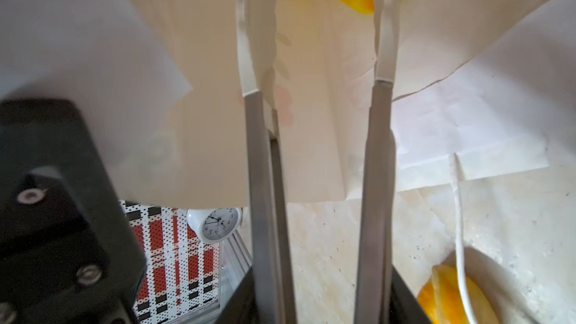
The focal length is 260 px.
the white clock seen at (212, 224) forward offset from the fingertips along the gripper's pointing direction: 28.5 cm.
